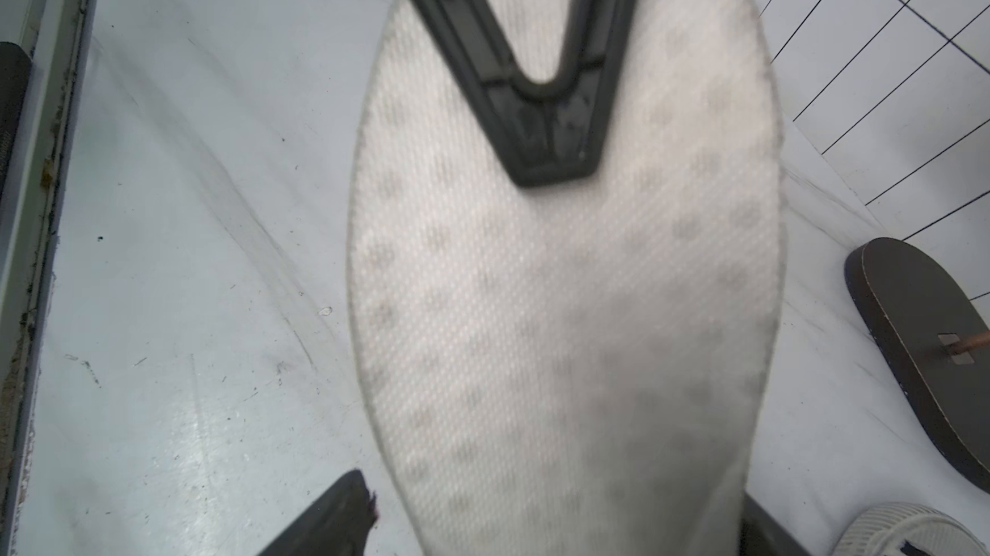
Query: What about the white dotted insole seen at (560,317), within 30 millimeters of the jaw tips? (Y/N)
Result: N
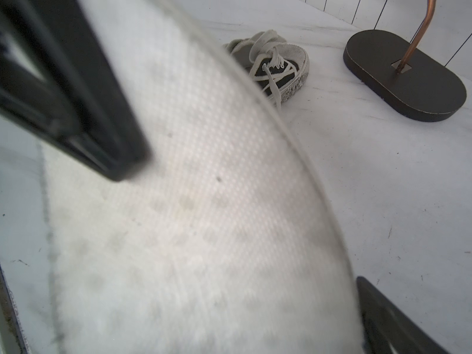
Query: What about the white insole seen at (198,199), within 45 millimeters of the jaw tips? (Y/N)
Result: N
